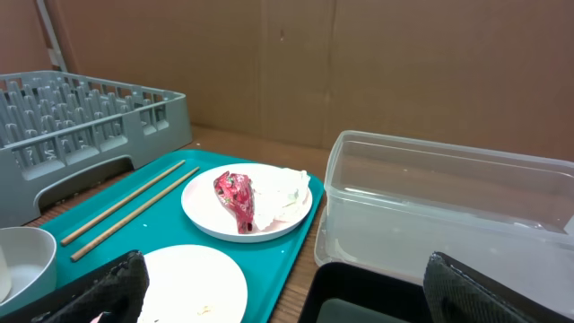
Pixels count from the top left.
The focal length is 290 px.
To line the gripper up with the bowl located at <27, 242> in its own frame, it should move 10.5 in to the left and 5.1 in down.
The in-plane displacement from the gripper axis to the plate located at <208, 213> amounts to 4.2 in to the left and 6.4 in down.
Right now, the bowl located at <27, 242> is 13.4 in from the gripper tips.
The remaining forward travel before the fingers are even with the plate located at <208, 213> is 10.3 in.
